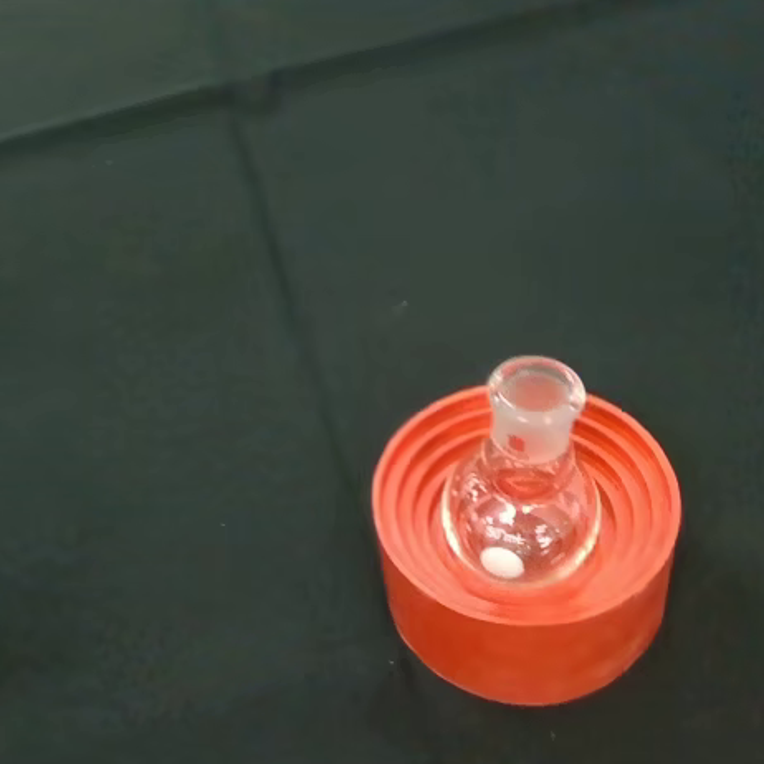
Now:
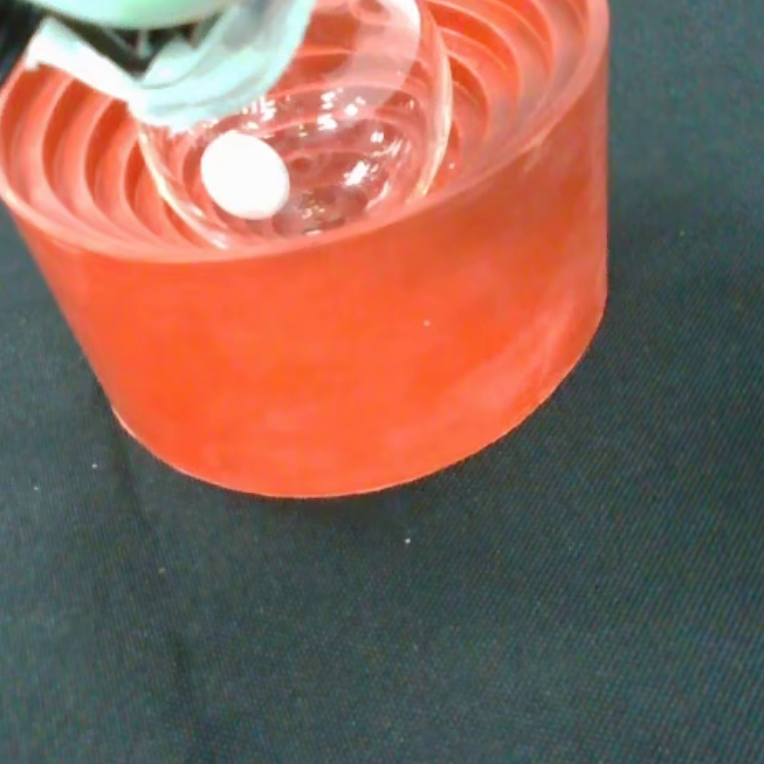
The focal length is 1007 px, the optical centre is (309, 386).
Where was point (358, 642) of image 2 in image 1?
out of view
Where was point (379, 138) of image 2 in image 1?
[564, 544]
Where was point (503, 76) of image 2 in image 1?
[626, 512]
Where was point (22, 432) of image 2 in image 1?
[349, 633]
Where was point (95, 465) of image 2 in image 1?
[391, 662]
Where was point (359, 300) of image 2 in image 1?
[554, 642]
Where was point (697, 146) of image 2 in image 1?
[725, 515]
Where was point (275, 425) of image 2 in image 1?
[499, 675]
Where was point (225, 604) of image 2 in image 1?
[463, 753]
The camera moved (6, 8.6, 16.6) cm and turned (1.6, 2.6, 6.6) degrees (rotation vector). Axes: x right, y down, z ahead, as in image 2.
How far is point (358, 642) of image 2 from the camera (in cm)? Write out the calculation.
Same point in image 1: out of view, so can't triangulate
Depth ~ 14.3 cm
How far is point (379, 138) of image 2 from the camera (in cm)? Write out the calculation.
Same point in image 1: (564, 544)
Lens distortion: small
Corrected for the turn = (564, 544) rotated by (-1.6, -2.6, -6.6) degrees = (535, 543)
Disparity in y = 543 - 138 = 405 px
Pixels from centre = 543 - 386 = 157 px
Depth = (focal length * move down - pixels from centre * move ahead) / disparity = (1007 * 8.6 - 157 * 16.6) / 405 = (8660.2 - 2606.2) / 405 = 6054 / 405 = 14.9 cm
